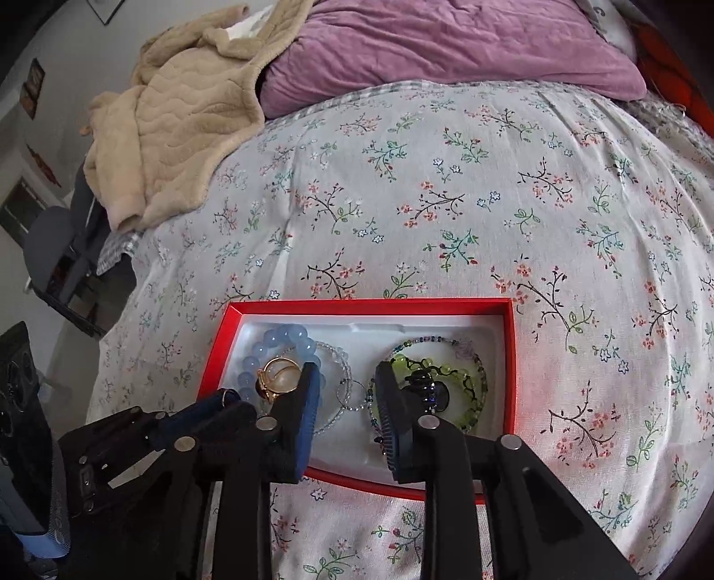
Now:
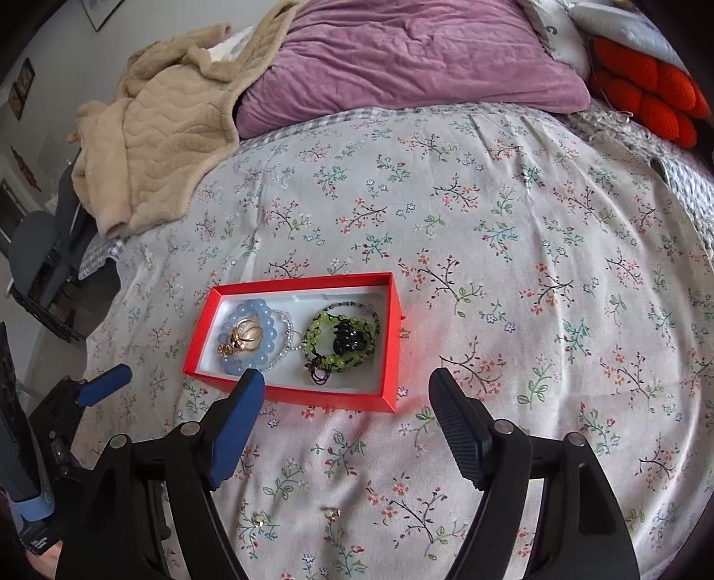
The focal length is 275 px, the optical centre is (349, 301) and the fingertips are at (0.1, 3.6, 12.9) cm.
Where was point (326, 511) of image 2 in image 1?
out of view
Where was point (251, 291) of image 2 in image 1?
[286, 312]
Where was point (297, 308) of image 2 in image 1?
[356, 343]
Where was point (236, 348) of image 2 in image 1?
[263, 399]
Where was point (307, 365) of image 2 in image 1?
[377, 439]
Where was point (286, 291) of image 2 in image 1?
[339, 315]
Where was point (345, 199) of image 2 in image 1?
[407, 182]
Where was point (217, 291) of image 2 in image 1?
[236, 309]
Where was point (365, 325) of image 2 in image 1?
[467, 379]
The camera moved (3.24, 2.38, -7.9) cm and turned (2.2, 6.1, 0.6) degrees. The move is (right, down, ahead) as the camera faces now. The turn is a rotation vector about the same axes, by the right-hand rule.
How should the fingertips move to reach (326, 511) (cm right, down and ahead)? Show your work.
Match in image 1: out of view, so can't triangulate
Depth ~ 16.6 cm
Right of the camera ~ -1.8 cm
Down from the camera ~ 16.2 cm
From the fingertips = (right, down, depth) - fingertips = (-1.8, 16.2, 16.6) - (0.1, 3.6, 12.9) = (-1.9, 12.6, 3.7) cm
Would closing now pinch that exact spot? no
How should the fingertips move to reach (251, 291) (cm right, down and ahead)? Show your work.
Match in image 1: (286, 312)
Lens distortion: small
Corrected for the turn = (286, 312) rotated by (-2.2, -6.1, -0.6) degrees = (254, 324)
Disparity in y = 324 - 291 = 33 px
Pixels from centre = 324 - 301 = 23 px
Depth = (focal length * move down - pixels from centre * move ahead) / disparity = (275 * 2.38 - 23 * (-7.9)) / 33 = (654.5 - (-181.7)) / 33 = 836.2 / 33 = 25.3 cm
Right of the camera ~ -9.4 cm
Down from the camera ~ -1.0 cm
From the fingertips = (right, down, depth) - fingertips = (-9.4, -1.0, 25.3) - (0.1, 3.6, 12.9) = (-9.5, -4.6, 12.4) cm
Would closing now pinch that exact spot? no
